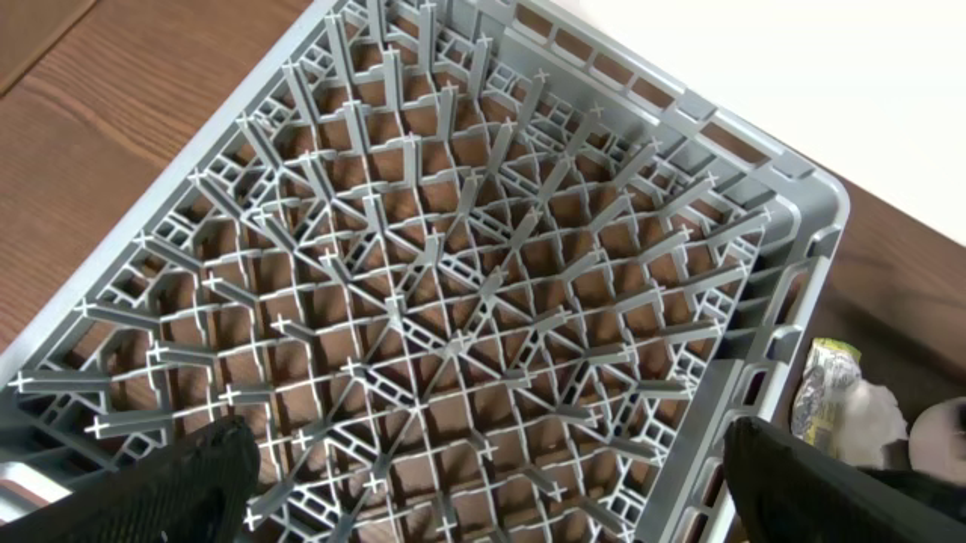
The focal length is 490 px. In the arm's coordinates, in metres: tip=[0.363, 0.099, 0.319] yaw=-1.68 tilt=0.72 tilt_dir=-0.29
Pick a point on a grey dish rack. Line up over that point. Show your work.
Grey dish rack: at (464, 263)
Going straight down, the gripper lands at: (422, 410)
Gap right in the picture: about 0.031 m
Gap up in the picture: about 0.126 m
Picture right, in the arm's axes = (cos(yaw), sin(yaw)) = (cos(-1.68), sin(-1.68)) = (-0.109, -0.994)
Picture up, in the arm's axes = (-sin(yaw), cos(yaw)) = (0.994, -0.109)
Move = gap right * picture right + gap up * picture up = 0.031 * (-0.109, -0.994) + 0.126 * (0.994, -0.109) = (0.122, -0.045) m
New position = tip + move = (0.363, 0.099) + (0.122, -0.045) = (0.485, 0.054) m
Distance to move = sqrt(0.122^2 + (-0.045)^2) = 0.130 m
Lined up before moving (within 0.02 m)? 0.130 >= 0.02, so no
